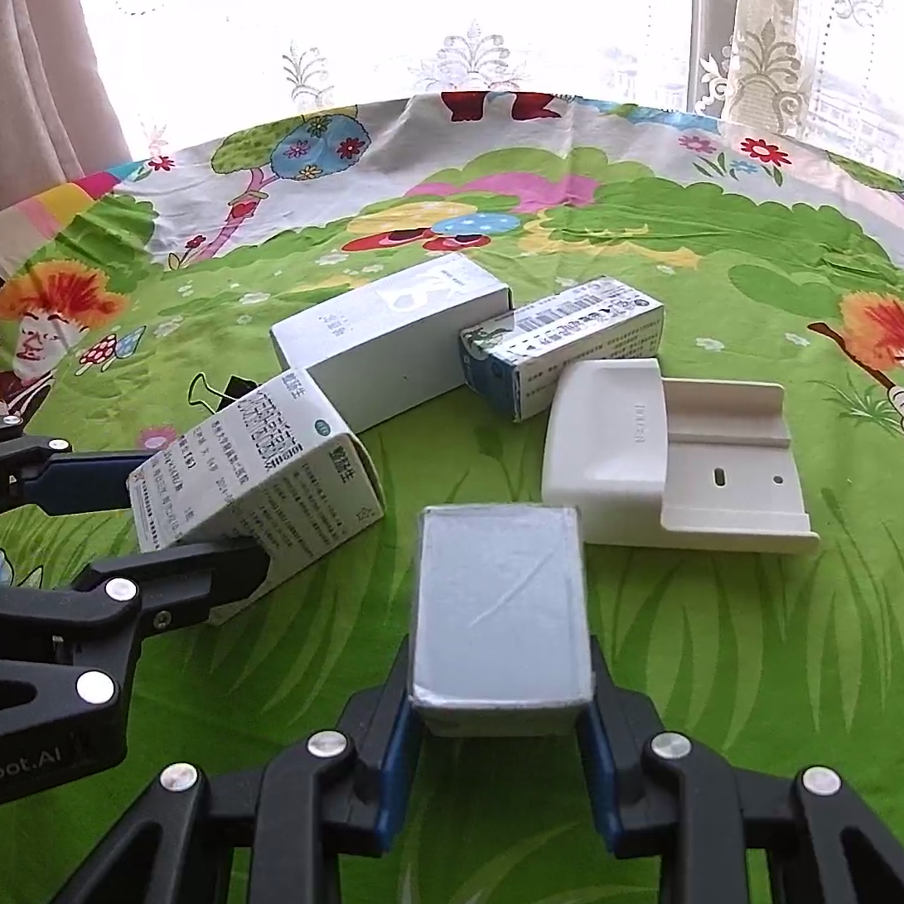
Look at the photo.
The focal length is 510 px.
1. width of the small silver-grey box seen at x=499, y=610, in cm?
About 3.3 centimetres.
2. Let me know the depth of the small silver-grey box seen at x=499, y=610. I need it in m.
About 0.096 metres.
